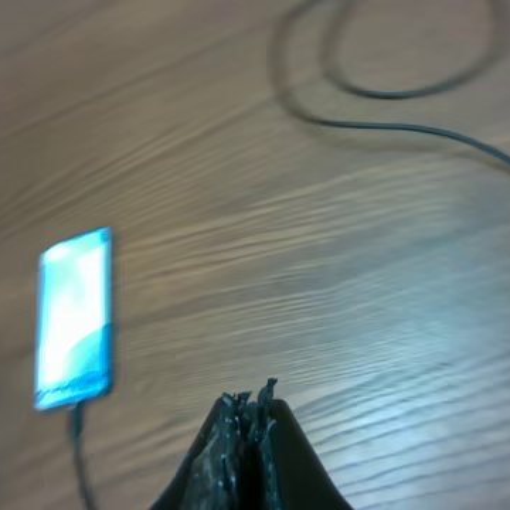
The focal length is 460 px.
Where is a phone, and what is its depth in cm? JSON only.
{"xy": [75, 319], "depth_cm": 41.7}
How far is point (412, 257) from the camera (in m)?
0.340
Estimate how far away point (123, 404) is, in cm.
37.8
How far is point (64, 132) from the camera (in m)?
0.533
